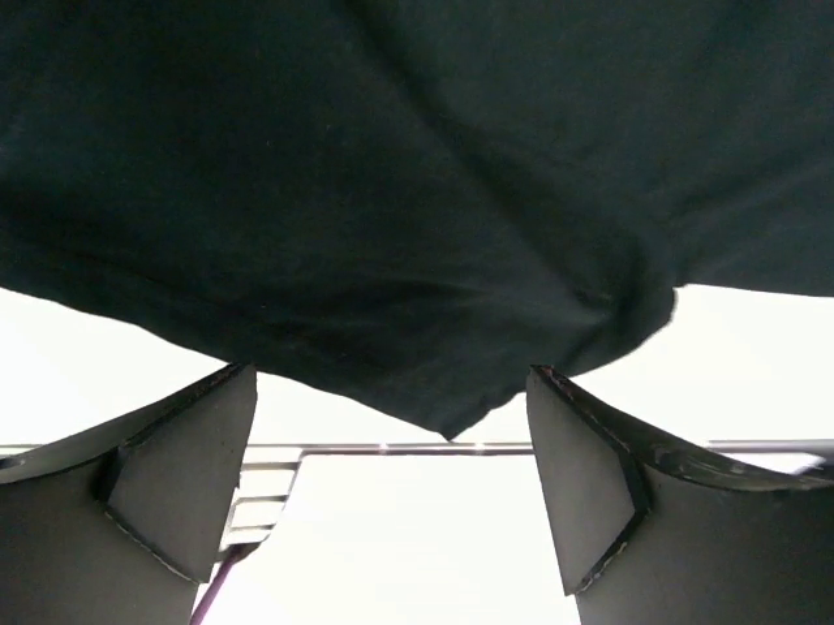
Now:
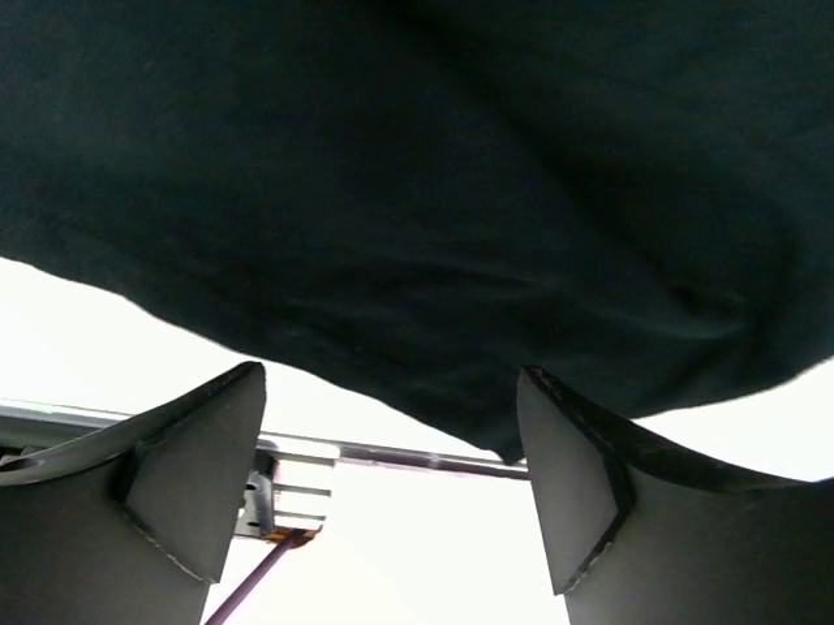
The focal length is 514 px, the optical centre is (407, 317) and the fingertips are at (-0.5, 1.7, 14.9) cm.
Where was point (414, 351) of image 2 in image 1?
[387, 353]
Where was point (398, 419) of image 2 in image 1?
[362, 415]
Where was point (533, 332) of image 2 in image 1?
[480, 331]
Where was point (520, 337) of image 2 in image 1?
[469, 336]
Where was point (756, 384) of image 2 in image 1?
[618, 353]
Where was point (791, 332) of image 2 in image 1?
[639, 316]
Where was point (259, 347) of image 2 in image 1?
[261, 361]
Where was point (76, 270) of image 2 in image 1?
[101, 303]
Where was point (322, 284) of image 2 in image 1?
[326, 303]
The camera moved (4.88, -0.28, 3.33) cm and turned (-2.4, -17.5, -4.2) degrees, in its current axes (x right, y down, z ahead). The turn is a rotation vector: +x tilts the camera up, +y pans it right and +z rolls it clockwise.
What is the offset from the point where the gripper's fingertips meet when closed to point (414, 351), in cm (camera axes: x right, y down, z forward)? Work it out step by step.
Same point in image 1: (387, 353)
Lens distortion: small
Corrected for the turn = (387, 353) rotated by (2.4, 17.5, 4.2) degrees = (545, 336)
Shift in x = 545 − 414 = 131 px
Pixels from centre = 545 − 407 = 138 px
Depth = (focal length × move right − pixels from centre × move ahead) ÷ shift = (514 × 4.88 − 138 × 3.33) ÷ 131 = (2508.32 − 459.54) ÷ 131 = 2048.78 ÷ 131 = 15.6 cm
Right of the camera = (x − centre x) × depth ÷ focal length = (414 − 407) × 15.6 ÷ 514 = 0.2 cm
Down from the camera = (y − centre y) × depth ÷ focal length = (351 − 317) × 15.6 ÷ 514 = 1.0 cm
From the fingertips = (right, down, depth) − fingertips = (0.2, 1.0, 15.6) − (-0.5, 1.7, 14.9) = (0.7, -0.7, 0.7) cm
Would closing now pinch that exact spot? maybe
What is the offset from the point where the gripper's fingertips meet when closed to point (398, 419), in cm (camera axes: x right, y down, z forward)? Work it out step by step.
Same point in image 1: (362, 415)
Lens distortion: small
Corrected for the turn = (362, 415) rotated by (2.4, 17.5, 4.2) degrees = (514, 397)
Shift in x = 514 − 398 = 116 px
Pixels from centre = 514 − 407 = 107 px
Depth = (focal length × move right − pixels from centre × move ahead) ÷ shift = (514 × 4.88 − 107 × 3.33) ÷ 116 = (2508.32 − 356.31) ÷ 116 = 2152.01 ÷ 116 = 18.6 cm
Right of the camera = (x − centre x) × depth ÷ focal length = (398 − 407) × 18.6 ÷ 514 = -0.3 cm
Down from the camera = (y − centre y) × depth ÷ focal length = (419 − 317) × 18.6 ÷ 514 = 3.7 cm
From the fingertips = (right, down, depth) − fingertips = (-0.3, 3.7, 18.6) − (-0.5, 1.7, 14.9) = (0.2, 2.0, 3.7) cm
Would closing now pinch that exact spot? no
